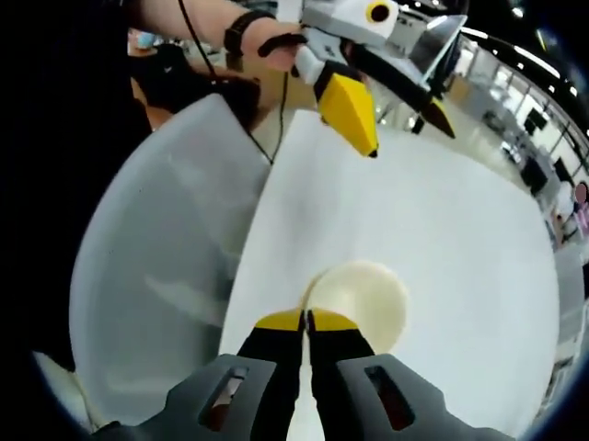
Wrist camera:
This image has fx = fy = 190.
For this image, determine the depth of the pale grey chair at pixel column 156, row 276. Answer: Close to 17.9cm.
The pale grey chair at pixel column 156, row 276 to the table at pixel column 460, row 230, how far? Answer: Roughly 50.8cm in a straight line.
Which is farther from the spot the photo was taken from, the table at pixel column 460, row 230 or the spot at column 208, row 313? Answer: Farther: the table at pixel column 460, row 230
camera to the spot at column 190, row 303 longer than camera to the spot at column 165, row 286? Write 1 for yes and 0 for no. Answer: 1
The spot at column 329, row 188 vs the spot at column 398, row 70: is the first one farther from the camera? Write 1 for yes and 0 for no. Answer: 1
